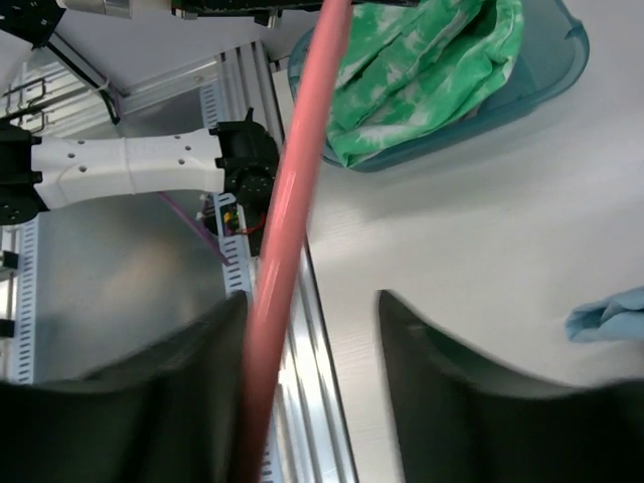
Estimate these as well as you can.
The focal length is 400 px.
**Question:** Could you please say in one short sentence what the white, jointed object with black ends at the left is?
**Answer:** It appears to be a robot arm.

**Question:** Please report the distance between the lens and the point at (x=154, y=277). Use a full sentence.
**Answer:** In camera coordinates, the point at (x=154, y=277) has a depth of 24.2 inches.

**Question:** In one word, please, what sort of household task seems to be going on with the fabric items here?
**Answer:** Laundry

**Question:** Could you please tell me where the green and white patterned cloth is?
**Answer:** In the teal bin

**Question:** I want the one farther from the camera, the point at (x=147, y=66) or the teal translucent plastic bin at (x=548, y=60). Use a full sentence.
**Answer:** Depth comparison of the point at (x=147, y=66) and the teal translucent plastic bin at (x=548, y=60): the farther is the point at (x=147, y=66).

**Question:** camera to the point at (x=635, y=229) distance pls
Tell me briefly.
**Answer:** The camera depth at the point at (x=635, y=229) is 18.7 inches.

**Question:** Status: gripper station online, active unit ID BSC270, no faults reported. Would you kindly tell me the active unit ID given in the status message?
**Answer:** BSC270

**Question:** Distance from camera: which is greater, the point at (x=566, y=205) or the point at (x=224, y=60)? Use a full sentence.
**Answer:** In terms of distance to the camera, between the point at (x=566, y=205) and the point at (x=224, y=60) the larger belongs to the point at (x=224, y=60).

